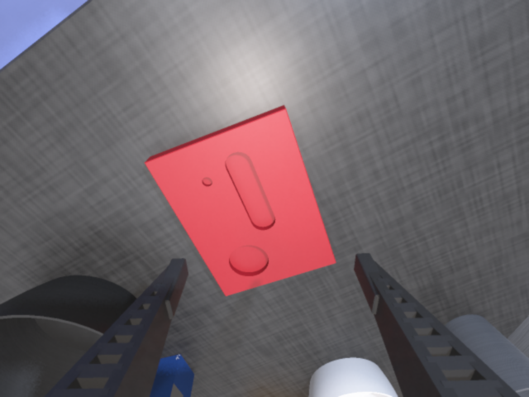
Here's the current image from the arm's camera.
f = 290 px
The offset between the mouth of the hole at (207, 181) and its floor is 0.3 centimeters.
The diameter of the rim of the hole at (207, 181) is 0.7 centimeters.
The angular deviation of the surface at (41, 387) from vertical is 19 deg.
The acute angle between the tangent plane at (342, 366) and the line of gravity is 14 deg.
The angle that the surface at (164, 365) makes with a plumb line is 0 deg.
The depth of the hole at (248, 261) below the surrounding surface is 0.5 centimeters.
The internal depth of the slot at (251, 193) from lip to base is 0.5 centimeters.
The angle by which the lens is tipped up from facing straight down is 28 deg.
